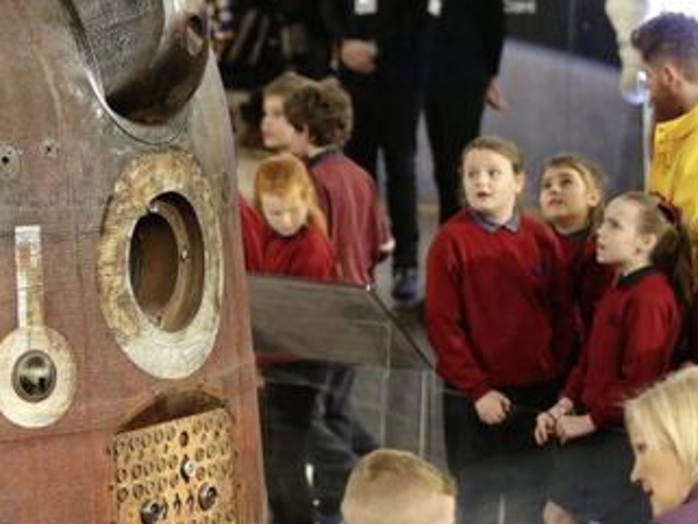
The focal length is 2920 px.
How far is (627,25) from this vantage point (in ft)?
44.6

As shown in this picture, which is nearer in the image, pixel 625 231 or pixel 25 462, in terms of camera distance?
pixel 25 462

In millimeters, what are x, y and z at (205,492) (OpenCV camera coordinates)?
(-321, 517, 6547)

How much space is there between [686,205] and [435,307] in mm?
838

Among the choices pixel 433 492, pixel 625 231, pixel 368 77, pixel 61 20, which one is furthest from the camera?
pixel 368 77

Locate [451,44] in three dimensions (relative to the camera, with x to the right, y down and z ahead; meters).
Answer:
(0.47, -1.00, 13.45)

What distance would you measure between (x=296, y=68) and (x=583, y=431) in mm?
7244

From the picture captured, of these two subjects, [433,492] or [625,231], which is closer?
[433,492]

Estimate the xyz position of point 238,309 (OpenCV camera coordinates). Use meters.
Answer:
(-0.26, 0.11, 6.73)

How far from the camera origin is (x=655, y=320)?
813cm

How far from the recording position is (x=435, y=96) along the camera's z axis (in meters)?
13.6

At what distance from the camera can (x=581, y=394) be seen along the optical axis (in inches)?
331

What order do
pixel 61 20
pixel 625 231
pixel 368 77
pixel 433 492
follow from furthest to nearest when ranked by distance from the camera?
pixel 368 77 → pixel 625 231 → pixel 61 20 → pixel 433 492

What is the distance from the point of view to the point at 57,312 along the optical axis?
6.16m

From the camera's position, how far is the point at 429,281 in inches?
349

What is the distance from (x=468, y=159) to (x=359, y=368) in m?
0.71

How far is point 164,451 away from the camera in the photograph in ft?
21.0

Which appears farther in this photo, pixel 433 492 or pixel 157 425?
pixel 157 425

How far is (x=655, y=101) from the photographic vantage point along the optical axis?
9.23m

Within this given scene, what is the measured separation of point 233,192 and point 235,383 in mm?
467

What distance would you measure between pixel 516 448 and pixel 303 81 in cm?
212

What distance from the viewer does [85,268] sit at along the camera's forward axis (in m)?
6.21

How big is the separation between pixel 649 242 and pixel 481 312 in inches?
29.2
